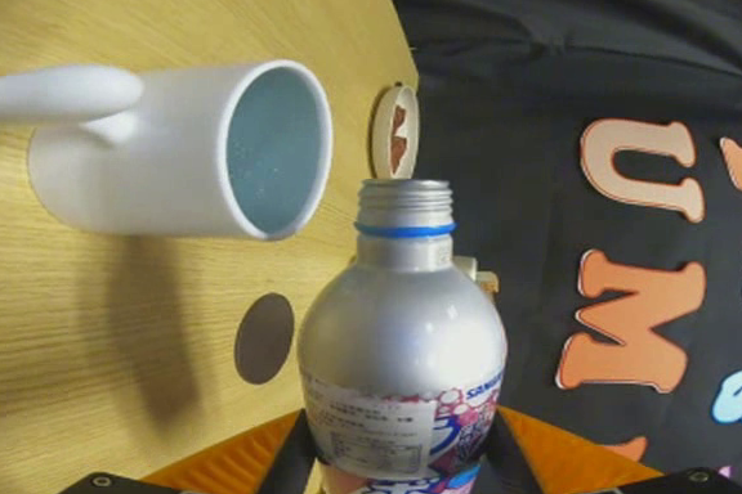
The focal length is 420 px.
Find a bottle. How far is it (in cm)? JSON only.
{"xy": [402, 355], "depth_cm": 10.6}
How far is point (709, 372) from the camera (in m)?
0.661
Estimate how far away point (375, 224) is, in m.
0.114
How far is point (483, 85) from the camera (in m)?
0.789
